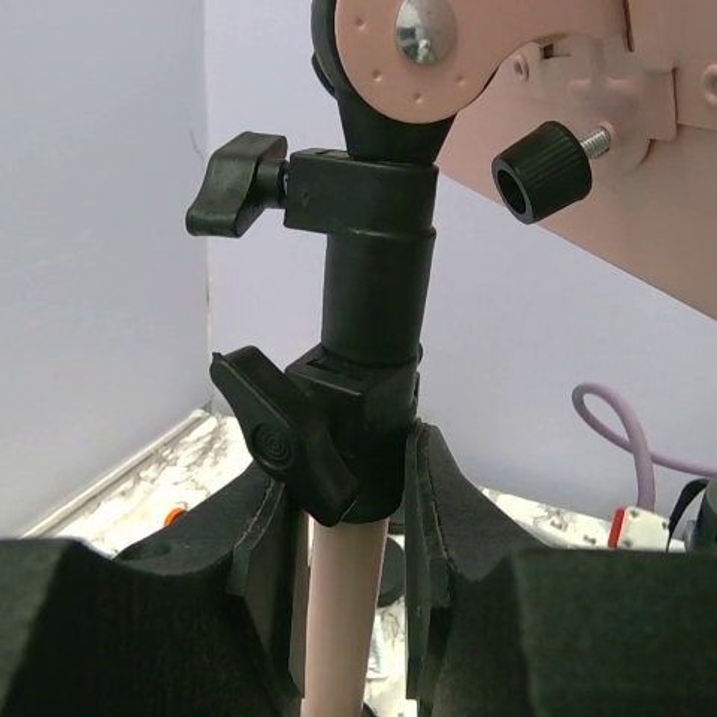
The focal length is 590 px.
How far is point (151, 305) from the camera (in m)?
0.789
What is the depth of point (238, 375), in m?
0.102
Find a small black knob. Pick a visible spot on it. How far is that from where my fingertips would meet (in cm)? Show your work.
Where the fingertips would meet: pixel (360, 440), depth ≈ 14.9 cm
Small black knob: pixel (542, 172), depth ≈ 12.1 cm
Ahead = object depth − fingertip depth = 12.1 − 14.9 = -2.8 cm
Right of the fingertips ≈ 3.9 cm
Down from the fingertips ≈ -5.9 cm
Total distance = √(ahead² + right² + down²) = √((-2.8)² + 3.9² + (-5.9)²) = 7.6 cm
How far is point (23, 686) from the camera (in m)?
0.033
